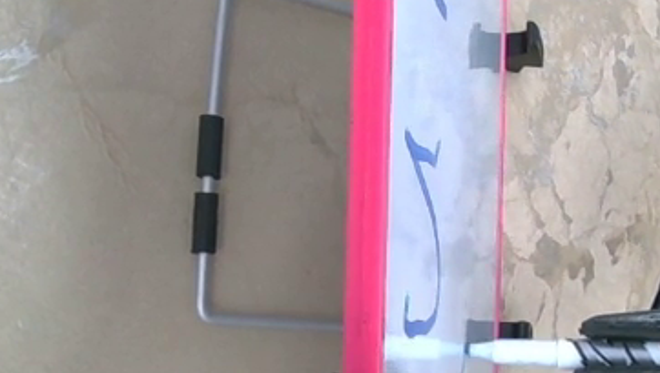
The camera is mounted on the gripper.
> Give me the depth of the spot at pixel (407, 201).
0.142m.
> Distance of the spot at pixel (323, 35) from the lens?
0.383m.
> If I'm looking through this camera, how far away is the spot at pixel (560, 182)?
0.439m.
> Report the point-to-point distance between the spot at pixel (236, 126) and the spot at pixel (407, 201).
0.225m.
> does the spot at pixel (642, 213) sit closer to the lens than the spot at pixel (236, 126) does
No.
> Which is farther out, the spot at pixel (387, 22) or the spot at pixel (175, 341)?
The spot at pixel (175, 341).
> Distance between the spot at pixel (323, 35) and the spot at pixel (560, 182) please
0.161m.
> If you measured straight from the spot at pixel (387, 22) to the spot at pixel (642, 213) with a ruler, what would you get?
0.386m.
